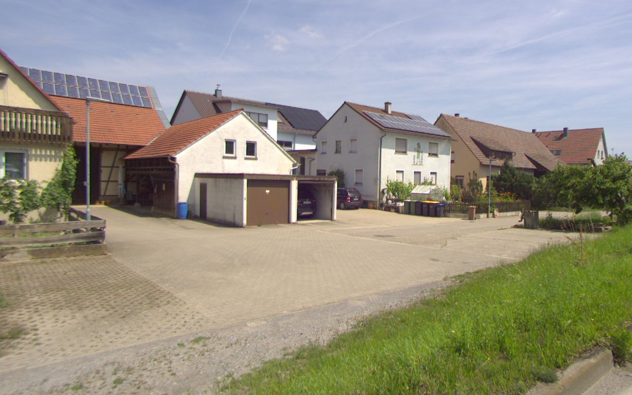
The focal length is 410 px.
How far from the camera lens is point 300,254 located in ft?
38.8

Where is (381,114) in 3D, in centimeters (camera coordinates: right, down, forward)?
(612, -742, 3736)

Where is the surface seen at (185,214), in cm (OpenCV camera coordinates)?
(-739, 93, 2363)

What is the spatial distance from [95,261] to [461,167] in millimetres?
42090

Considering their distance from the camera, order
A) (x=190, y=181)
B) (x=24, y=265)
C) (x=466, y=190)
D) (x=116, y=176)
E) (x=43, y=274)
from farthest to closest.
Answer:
(x=466, y=190) → (x=116, y=176) → (x=190, y=181) → (x=24, y=265) → (x=43, y=274)

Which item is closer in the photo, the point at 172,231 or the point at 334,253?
the point at 334,253

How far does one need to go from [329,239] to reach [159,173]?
14.8m

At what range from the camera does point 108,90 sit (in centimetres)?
3638

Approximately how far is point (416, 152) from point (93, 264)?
102 ft

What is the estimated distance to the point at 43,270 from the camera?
9.46 metres

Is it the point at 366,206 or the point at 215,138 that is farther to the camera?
the point at 366,206

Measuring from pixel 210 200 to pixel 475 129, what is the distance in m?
37.8

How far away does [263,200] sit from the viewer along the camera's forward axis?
67.8 ft

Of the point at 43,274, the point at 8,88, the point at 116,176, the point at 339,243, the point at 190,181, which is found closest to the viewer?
the point at 43,274

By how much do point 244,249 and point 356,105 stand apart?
88.7 feet

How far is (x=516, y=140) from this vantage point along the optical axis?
55.0 metres

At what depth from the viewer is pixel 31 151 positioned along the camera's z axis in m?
16.6

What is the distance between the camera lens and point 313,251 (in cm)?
1248

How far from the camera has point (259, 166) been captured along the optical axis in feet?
88.9

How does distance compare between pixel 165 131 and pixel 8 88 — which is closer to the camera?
pixel 8 88

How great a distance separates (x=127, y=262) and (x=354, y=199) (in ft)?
80.3

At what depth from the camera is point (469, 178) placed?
45.2 m

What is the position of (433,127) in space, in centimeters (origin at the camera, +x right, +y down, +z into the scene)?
(1191, -685, 4036)
